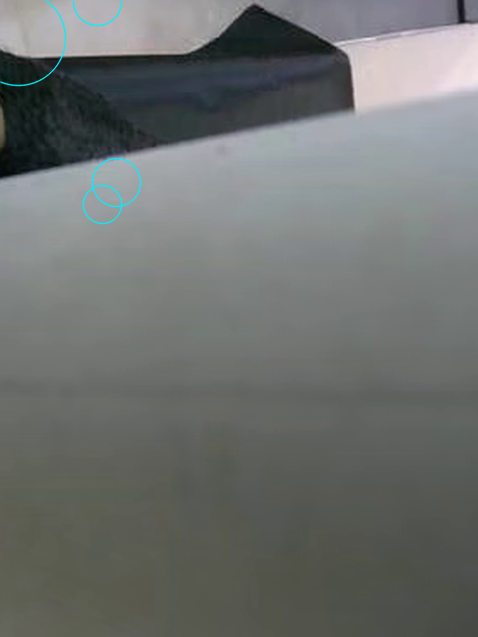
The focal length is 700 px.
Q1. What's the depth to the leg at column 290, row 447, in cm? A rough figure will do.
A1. 5 centimeters

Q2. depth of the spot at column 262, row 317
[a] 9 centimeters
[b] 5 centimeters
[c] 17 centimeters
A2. b

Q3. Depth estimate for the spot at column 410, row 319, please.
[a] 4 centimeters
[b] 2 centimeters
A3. a

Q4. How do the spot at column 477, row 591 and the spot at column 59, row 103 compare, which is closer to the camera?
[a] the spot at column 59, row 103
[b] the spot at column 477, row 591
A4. b

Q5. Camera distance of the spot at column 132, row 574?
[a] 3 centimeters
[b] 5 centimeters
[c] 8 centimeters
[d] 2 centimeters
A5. b

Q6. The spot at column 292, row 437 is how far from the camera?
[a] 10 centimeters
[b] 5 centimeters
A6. b

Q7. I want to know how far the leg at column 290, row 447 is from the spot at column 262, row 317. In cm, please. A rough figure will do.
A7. 1 centimeter

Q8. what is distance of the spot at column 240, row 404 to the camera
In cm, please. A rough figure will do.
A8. 5 centimeters

